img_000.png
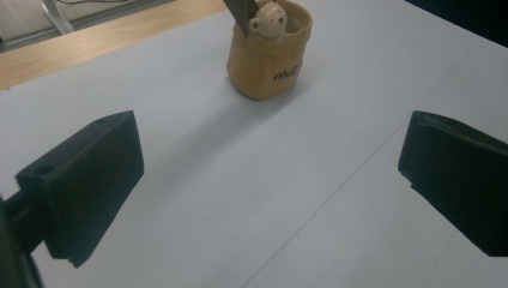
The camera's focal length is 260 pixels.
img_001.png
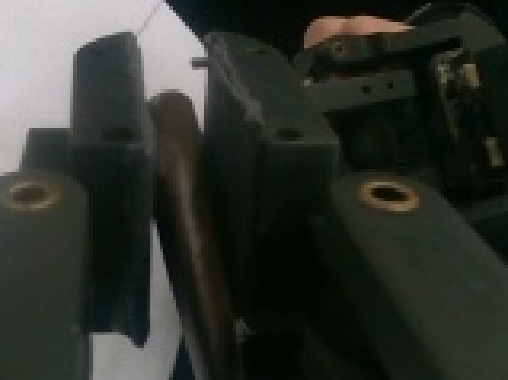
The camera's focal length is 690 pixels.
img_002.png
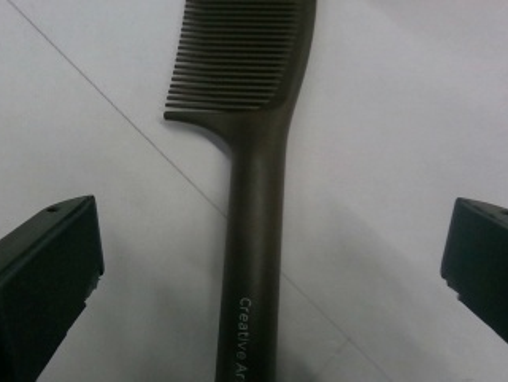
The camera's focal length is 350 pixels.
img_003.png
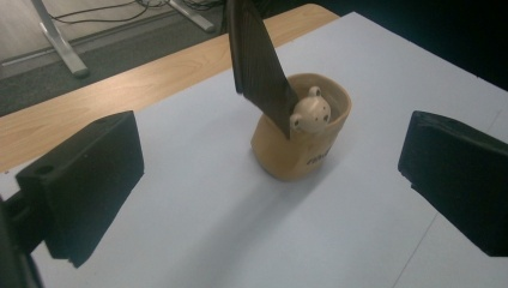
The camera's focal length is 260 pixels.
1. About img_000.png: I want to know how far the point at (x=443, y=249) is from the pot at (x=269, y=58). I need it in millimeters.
223 mm.
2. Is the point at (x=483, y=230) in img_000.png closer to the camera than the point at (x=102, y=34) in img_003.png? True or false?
True.
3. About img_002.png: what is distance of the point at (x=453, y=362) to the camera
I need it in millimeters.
122 mm.
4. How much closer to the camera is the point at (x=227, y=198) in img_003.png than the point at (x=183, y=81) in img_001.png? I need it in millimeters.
249 mm.
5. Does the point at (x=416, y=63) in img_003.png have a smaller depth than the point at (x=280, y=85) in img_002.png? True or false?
False.
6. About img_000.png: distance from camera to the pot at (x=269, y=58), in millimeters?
248 mm.
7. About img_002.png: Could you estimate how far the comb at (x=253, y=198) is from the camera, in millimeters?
115 mm.
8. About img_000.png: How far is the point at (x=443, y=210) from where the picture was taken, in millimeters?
73 mm.
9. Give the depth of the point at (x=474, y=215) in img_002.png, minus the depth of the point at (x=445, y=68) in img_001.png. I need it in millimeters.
-172 mm.
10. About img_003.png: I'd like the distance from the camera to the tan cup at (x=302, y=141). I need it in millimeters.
214 mm.
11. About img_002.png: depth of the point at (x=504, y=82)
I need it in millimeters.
139 mm.
